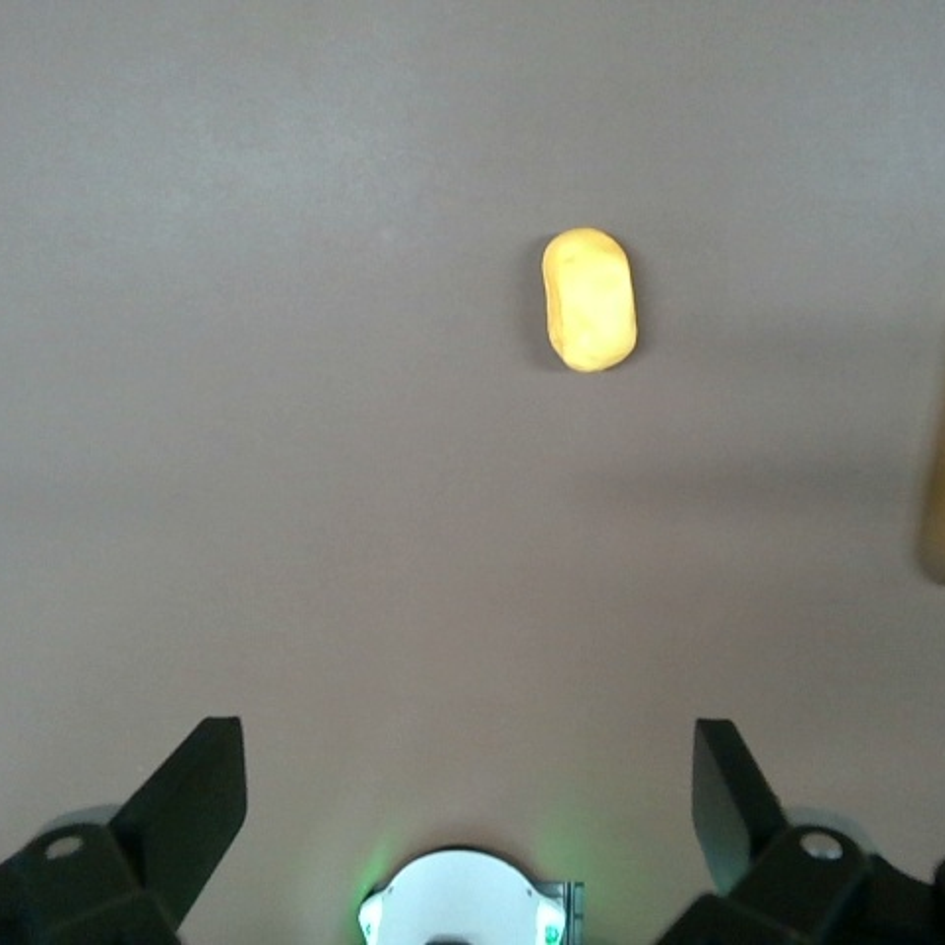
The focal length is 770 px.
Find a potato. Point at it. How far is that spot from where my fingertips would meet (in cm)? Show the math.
Where the fingertips would meet: pixel (470, 769), depth ≈ 16.4 cm
Potato: pixel (589, 298), depth ≈ 48.6 cm
Forward = object depth − fingertip depth = 48.6 − 16.4 = 32.2 cm
Right of the fingertips ≈ 5.6 cm
Down from the fingertips ≈ -17.9 cm
Total distance = √(forward² + right² + down²) = √(32.2² + 5.6² + (-17.9)²) = 37.3 cm
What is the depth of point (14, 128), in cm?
52.3
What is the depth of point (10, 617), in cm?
64.1
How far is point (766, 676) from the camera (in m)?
0.614
